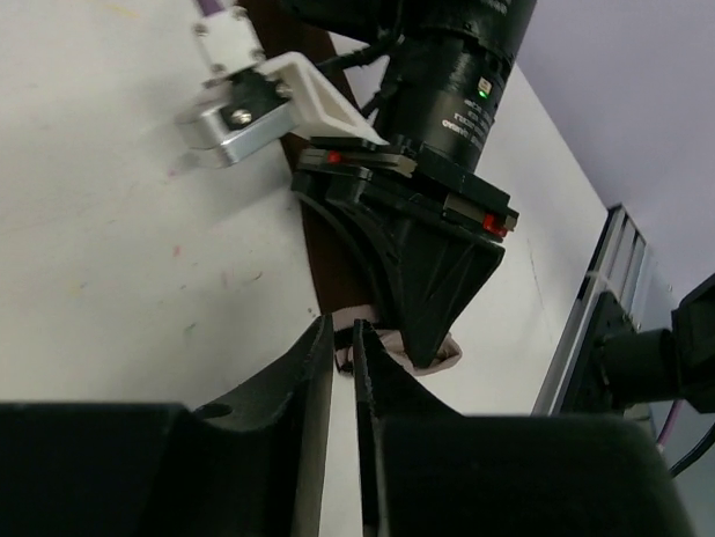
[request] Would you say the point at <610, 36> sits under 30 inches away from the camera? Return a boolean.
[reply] true
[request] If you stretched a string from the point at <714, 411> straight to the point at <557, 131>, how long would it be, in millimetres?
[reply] That's roughly 365 millimetres.
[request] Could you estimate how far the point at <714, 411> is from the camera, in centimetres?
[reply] 34.6 centimetres.
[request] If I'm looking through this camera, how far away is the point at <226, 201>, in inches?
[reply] Estimated at 9.6 inches.
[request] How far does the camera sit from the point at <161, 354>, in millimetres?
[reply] About 200 millimetres from the camera.
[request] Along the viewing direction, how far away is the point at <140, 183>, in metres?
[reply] The point at <140, 183> sits about 0.219 metres away.
